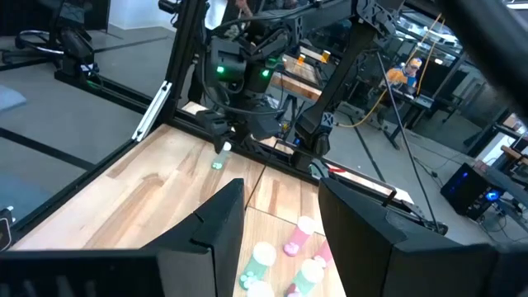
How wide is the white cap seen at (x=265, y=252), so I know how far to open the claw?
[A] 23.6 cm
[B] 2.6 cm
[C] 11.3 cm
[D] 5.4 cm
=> [B]
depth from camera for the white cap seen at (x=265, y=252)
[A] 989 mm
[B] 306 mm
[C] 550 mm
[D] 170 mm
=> [B]
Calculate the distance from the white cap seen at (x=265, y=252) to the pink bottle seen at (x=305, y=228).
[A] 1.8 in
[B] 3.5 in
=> [B]
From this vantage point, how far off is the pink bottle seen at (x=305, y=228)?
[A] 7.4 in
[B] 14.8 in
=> [B]
